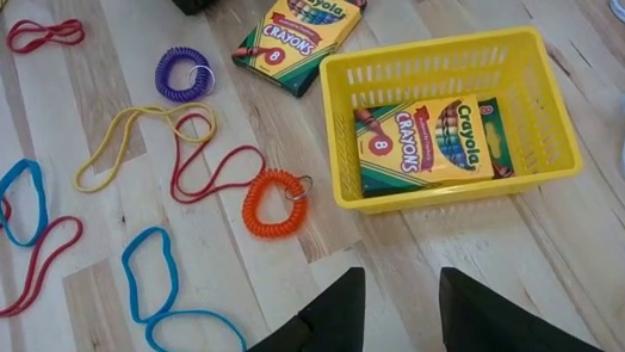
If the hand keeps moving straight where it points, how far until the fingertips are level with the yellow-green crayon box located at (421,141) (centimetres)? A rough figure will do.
20
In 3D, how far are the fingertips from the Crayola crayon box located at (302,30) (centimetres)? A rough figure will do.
30
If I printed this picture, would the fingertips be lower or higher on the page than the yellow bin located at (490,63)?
lower
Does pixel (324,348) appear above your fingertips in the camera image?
no
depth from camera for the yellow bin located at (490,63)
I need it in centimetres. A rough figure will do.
29
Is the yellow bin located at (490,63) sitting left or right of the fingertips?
right
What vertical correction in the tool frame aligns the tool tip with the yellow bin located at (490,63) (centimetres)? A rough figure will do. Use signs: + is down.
-6
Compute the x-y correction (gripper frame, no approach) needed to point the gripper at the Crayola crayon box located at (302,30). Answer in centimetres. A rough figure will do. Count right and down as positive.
(-7, -9)
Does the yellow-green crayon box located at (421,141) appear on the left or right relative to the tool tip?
right
